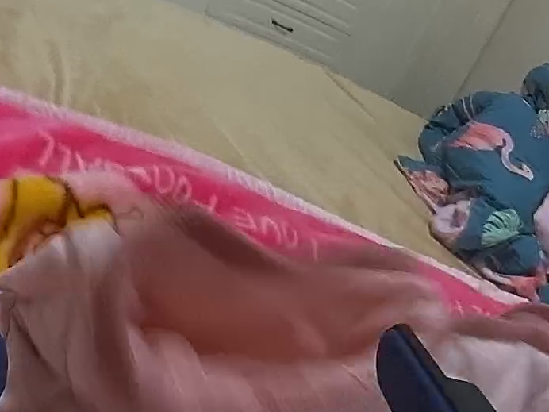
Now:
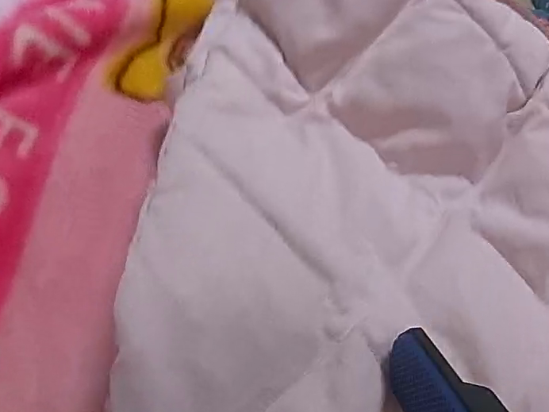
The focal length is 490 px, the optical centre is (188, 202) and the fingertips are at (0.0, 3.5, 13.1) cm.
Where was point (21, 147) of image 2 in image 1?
out of view
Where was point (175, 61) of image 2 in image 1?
[16, 256]
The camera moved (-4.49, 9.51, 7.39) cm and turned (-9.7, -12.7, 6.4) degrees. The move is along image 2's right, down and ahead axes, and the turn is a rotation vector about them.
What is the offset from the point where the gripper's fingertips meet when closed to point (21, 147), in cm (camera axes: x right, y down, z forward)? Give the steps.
Match in image 1: out of view, so can't triangulate
Depth by eye: about 27.0 cm
Right of the camera: about -9.6 cm
Down from the camera: about -3.2 cm
Offset = (right, down, depth) - fingertips = (-9.6, -3.2, 27.0) - (0.0, 3.5, 13.1) = (-9.6, -6.7, 13.9) cm
Would the fingertips close on that exact spot? no
